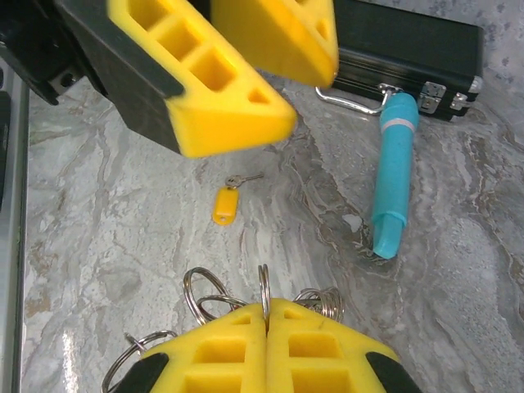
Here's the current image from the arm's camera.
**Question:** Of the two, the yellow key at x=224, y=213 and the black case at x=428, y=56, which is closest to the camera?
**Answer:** Pretty sure it's the yellow key.

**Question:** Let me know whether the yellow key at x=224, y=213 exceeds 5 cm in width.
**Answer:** no

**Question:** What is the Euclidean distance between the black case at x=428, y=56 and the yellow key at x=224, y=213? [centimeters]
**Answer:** ~35.1 cm

